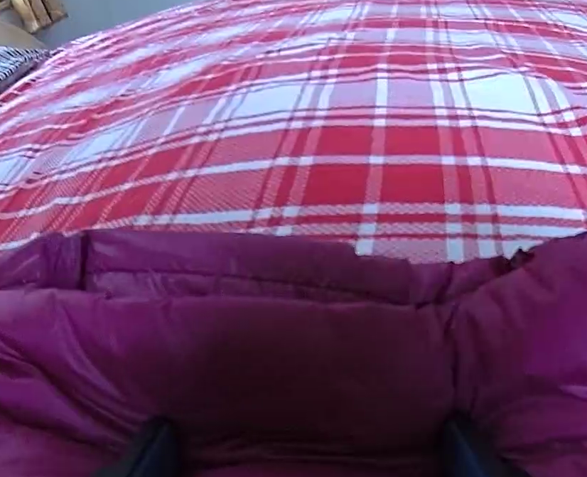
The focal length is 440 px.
Along the camera's depth axis, how much farther is pixel (383, 131) than pixel (301, 318), in centimetres? Reply in plain English.
Relative to the camera, pixel (383, 131) is deeper than pixel (301, 318) by 13.7 cm.
Camera-to-pixel (398, 0) range, in centimetres? Reply in plain English.
The camera's distance to pixel (398, 0) comes out to 58.7 cm.
How far is pixel (77, 436) from me, looking through this camera, in centimetres? Reply in plain English.
Looking through the camera, pixel (77, 436) is about 11.2 cm away.
Now find how far pixel (398, 0) is from pixel (384, 348). Report lengths in centimetres. Reply in plain English.
In the real scene, pixel (384, 348) and pixel (398, 0) are separated by 63.7 cm, point to point.
Is pixel (384, 348) or is pixel (18, 138) the farther one from the camera? Reply in plain English.
From the camera's viewpoint, the farther of pixel (384, 348) and pixel (18, 138) is pixel (18, 138).
Find the depth of pixel (214, 46). Report lengths in centimetres. Reply in plain English.
Pixel (214, 46) lies at roughly 52.0 cm from the camera.
